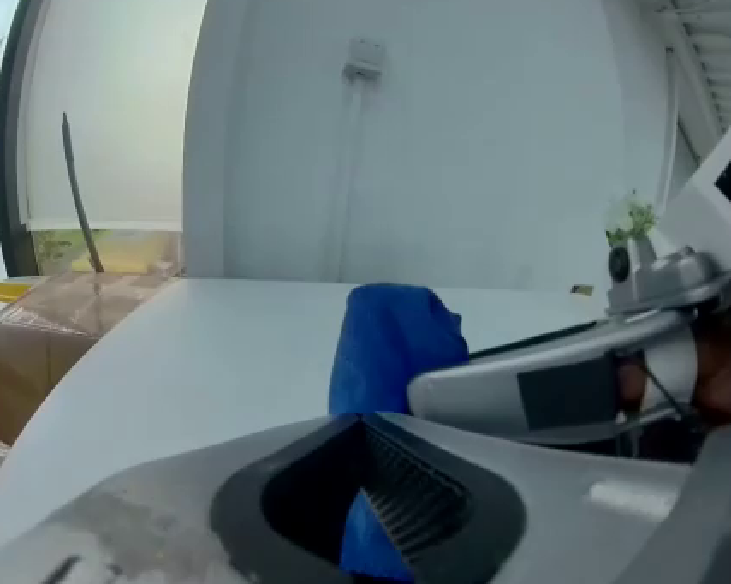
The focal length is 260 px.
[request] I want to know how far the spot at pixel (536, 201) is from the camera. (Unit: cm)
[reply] 75.1cm
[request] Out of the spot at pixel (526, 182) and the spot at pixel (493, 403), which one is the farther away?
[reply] The spot at pixel (526, 182)
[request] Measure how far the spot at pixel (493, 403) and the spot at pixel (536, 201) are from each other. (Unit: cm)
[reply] 92.1cm
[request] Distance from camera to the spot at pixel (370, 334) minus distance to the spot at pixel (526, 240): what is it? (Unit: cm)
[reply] -67.7cm
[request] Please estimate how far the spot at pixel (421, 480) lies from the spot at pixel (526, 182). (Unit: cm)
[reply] 90.6cm
